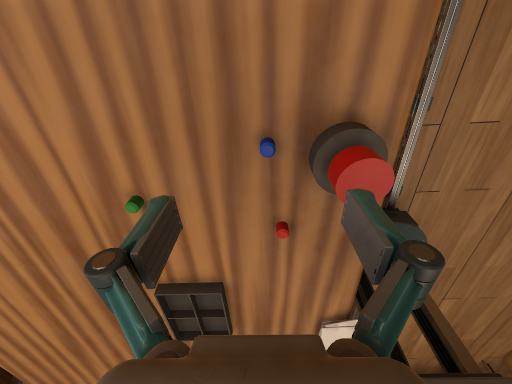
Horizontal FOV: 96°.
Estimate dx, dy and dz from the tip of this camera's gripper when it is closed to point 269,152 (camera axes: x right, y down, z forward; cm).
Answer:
(1.4, -5.8, 14.7)

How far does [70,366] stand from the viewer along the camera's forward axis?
2.209ft

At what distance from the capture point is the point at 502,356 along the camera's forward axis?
2258 mm

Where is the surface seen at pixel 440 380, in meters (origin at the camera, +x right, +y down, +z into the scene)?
(0.499, 0.510, 0.624)

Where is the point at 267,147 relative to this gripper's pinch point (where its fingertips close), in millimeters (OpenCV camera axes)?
(12, -64, 144)

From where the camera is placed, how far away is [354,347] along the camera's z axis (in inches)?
2.40

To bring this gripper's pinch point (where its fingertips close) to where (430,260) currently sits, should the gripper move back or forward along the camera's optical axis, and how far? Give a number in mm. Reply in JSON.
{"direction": "back", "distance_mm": 54}

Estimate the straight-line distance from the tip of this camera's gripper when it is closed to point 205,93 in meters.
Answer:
0.19

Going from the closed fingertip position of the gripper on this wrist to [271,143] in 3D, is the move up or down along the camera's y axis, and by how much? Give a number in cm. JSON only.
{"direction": "up", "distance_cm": 6.9}

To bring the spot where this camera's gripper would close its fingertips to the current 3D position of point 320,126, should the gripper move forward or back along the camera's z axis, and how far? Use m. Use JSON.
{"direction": "forward", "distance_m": 0.151}

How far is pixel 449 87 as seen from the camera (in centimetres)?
97.3

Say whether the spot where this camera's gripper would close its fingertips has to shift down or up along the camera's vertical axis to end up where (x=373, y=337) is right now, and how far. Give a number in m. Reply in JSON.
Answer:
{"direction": "down", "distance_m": 0.034}

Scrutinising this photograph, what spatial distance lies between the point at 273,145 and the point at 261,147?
1.5 cm

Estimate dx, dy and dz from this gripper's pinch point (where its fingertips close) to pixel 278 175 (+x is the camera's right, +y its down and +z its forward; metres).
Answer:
(0.029, -0.033, 0.189)

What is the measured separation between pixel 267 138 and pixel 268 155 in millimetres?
23

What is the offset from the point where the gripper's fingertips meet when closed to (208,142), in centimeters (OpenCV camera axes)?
(-6.4, -7.4, 16.4)

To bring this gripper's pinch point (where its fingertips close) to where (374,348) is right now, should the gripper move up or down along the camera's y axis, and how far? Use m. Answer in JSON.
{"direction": "down", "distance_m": 0.036}

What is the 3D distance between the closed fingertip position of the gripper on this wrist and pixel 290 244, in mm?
279

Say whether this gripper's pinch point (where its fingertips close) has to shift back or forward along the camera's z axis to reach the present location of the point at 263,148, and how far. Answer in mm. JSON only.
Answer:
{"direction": "forward", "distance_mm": 144}

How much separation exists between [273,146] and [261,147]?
0.01 m
